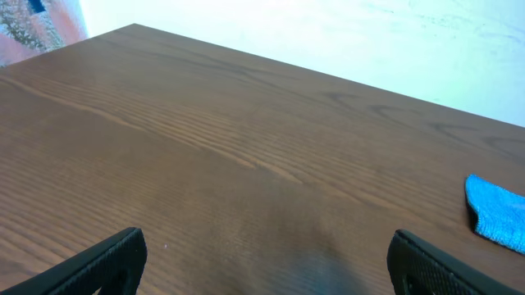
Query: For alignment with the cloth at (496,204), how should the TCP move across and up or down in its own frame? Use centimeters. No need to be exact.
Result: 30cm right, then 14cm down
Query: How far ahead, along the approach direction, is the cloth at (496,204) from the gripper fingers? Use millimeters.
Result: approximately 200mm
